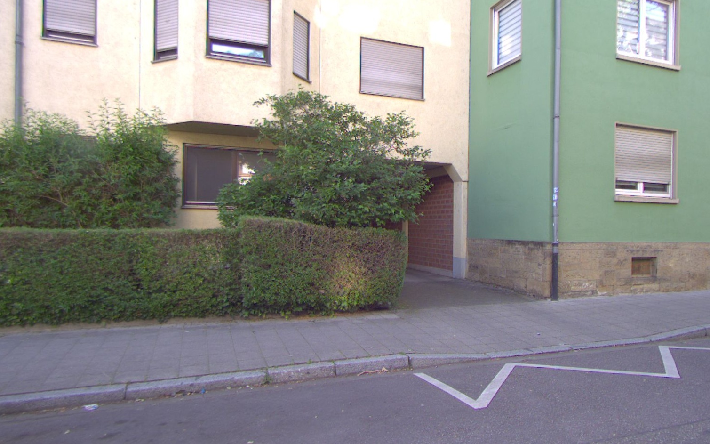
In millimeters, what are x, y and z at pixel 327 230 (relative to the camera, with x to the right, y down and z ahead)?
(-416, 136, 7226)

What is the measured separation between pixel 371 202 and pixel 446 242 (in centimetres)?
565

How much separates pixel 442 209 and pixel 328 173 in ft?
20.1

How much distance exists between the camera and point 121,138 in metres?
7.55

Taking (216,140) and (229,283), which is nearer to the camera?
(229,283)

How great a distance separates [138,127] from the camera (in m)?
8.24

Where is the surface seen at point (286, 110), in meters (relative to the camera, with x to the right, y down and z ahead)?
(-1.17, -1.85, 8.15)

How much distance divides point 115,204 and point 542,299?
7732 millimetres

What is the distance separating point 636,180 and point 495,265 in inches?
145

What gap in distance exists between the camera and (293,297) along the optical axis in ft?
23.5

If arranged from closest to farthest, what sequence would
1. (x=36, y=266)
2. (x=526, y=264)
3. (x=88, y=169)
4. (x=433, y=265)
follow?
(x=36, y=266) < (x=88, y=169) < (x=526, y=264) < (x=433, y=265)

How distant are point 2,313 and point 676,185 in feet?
42.4

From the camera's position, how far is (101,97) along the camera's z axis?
30.8 ft

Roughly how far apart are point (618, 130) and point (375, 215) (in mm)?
6201

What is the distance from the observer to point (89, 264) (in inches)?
255

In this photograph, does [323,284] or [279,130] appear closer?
[323,284]

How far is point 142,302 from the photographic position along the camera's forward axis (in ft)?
22.0

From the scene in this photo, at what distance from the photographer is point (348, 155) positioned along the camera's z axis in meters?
7.53

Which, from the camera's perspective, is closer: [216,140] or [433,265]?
[216,140]

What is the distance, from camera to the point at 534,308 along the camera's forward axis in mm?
8172

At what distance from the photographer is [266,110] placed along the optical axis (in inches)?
368

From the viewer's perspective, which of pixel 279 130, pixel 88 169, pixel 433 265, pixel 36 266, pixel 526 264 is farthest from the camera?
pixel 433 265

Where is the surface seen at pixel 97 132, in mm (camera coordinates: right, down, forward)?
(-4076, -1359, 7643)
